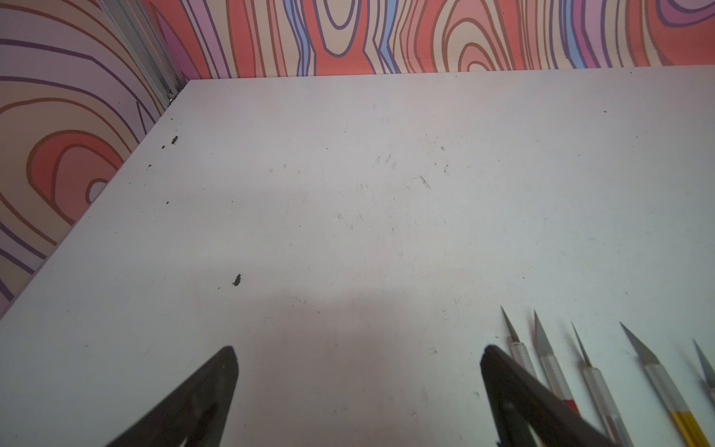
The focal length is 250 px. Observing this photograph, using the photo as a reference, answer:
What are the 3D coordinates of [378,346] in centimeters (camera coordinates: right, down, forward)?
(1.2, 7.2, 15.2)

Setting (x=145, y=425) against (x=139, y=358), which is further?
(x=139, y=358)

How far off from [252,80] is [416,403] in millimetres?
407

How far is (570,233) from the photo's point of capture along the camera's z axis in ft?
0.646

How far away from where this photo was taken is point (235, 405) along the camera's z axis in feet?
0.447

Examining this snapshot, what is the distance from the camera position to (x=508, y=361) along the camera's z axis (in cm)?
8.2

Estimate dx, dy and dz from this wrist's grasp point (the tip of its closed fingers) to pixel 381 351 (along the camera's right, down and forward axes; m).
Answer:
(0.014, 0.024, 0.055)

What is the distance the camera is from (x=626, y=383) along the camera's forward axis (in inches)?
5.43

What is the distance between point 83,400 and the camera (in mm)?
139

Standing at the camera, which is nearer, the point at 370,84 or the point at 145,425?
the point at 145,425

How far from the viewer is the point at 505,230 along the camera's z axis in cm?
20.0

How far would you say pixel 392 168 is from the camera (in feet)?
0.811

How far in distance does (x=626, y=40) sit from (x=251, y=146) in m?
0.545

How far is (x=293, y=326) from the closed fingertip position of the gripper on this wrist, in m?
0.078

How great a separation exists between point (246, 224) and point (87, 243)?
0.421 feet

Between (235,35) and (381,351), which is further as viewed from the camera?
(235,35)

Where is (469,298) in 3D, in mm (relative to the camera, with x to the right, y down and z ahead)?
(75, 50, 168)

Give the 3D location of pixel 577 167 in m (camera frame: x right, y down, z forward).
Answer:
(0.213, -0.048, 0.242)

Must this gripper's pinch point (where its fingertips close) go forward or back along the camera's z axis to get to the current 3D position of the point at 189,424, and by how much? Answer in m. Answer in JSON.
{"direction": "back", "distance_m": 0.025}

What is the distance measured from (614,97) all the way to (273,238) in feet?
1.446

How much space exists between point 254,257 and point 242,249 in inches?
0.51

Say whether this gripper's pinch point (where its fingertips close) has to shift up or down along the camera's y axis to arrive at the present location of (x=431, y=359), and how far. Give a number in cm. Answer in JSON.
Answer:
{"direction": "down", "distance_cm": 2.7}

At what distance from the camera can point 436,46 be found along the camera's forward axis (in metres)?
0.365

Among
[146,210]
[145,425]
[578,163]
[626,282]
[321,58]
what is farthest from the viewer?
[321,58]

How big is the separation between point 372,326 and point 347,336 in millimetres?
17

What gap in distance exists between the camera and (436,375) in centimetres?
14.3

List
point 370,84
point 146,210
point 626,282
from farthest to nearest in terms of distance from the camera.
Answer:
point 370,84 > point 146,210 > point 626,282
